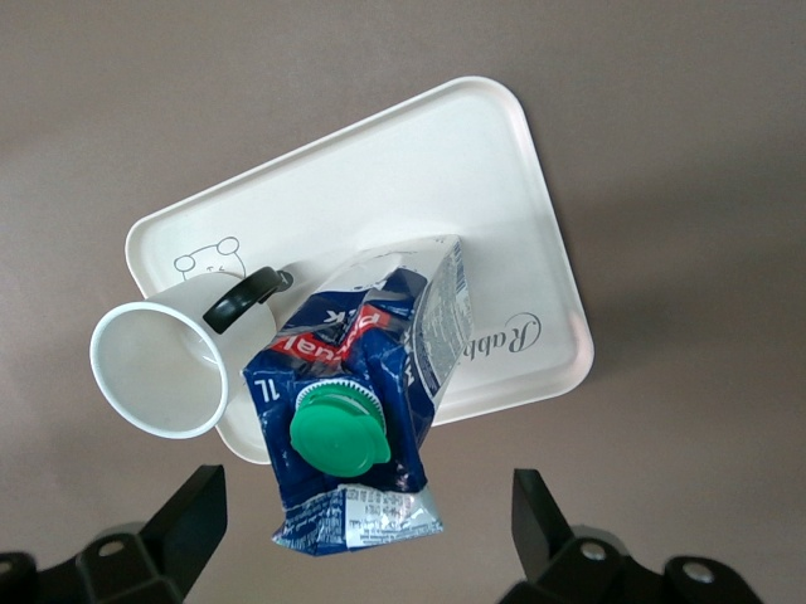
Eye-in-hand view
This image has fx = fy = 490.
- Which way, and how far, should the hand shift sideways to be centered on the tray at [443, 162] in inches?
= 1.4 to the right
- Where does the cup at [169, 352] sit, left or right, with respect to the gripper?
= left
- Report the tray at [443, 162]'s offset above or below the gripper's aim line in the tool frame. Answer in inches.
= 5.2 up
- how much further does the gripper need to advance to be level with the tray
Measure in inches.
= 6.6
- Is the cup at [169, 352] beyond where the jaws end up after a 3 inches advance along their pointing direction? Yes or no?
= yes
